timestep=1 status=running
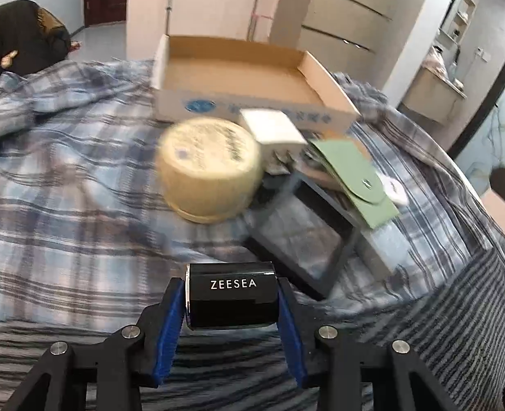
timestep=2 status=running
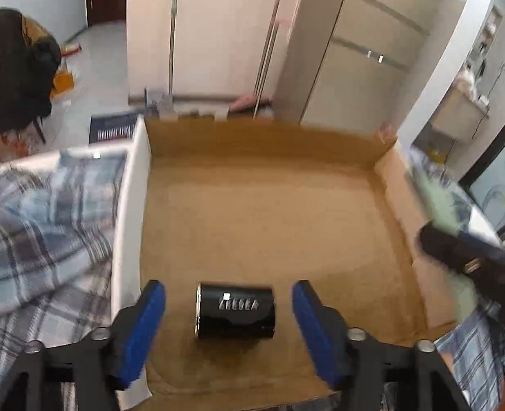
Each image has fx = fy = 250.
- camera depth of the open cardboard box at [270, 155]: 0.216 m
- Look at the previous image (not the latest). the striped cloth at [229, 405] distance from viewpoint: 0.093 m
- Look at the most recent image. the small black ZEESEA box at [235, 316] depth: 0.117 m
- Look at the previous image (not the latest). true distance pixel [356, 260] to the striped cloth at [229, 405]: 0.151 m
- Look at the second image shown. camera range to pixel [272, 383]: 0.124 m
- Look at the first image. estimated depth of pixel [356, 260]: 0.197 m
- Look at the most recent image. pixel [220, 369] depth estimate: 0.123 m
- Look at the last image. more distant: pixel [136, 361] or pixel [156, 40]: Pixel [156, 40]
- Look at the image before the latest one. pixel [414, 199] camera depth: 0.280 m
